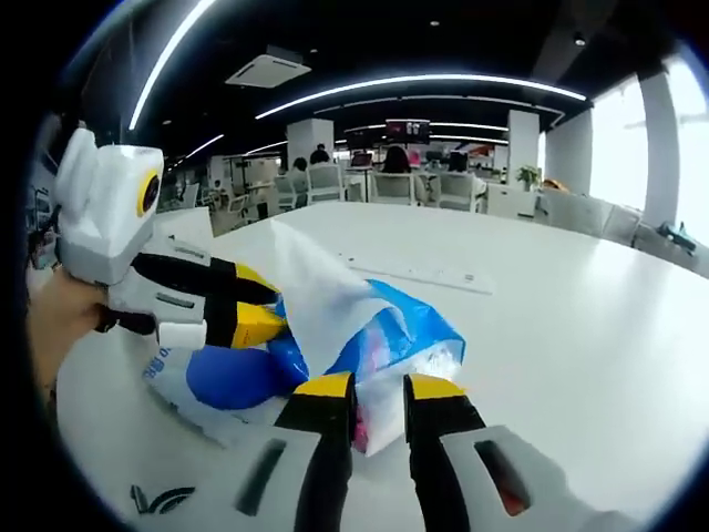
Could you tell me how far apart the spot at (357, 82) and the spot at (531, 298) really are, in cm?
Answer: About 412.5 cm
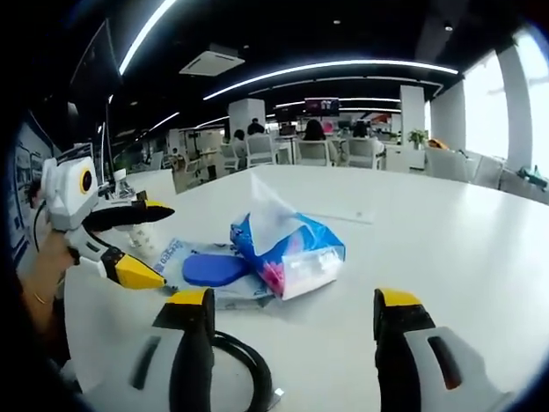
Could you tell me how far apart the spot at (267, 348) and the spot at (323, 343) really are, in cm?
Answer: About 5.6 cm
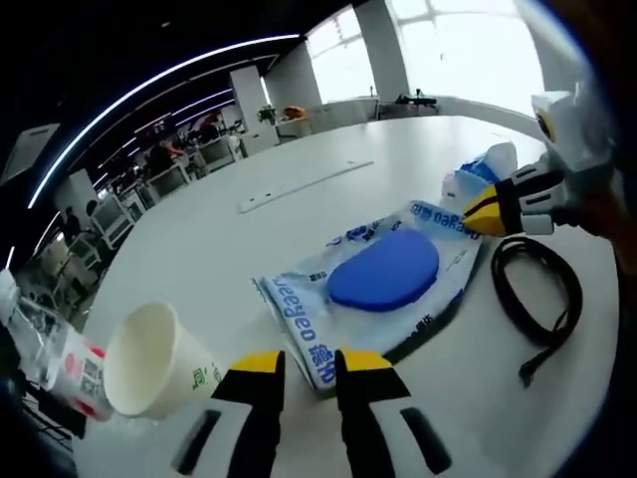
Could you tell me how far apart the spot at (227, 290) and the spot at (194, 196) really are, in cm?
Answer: About 51.3 cm
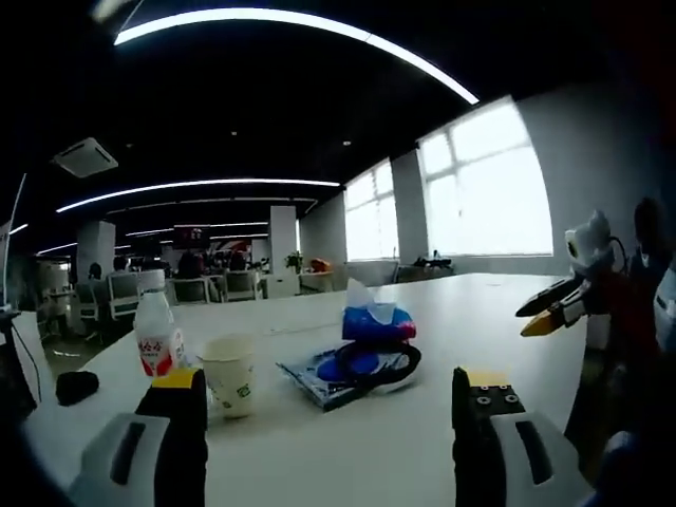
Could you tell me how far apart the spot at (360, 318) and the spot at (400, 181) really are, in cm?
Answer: About 352.5 cm
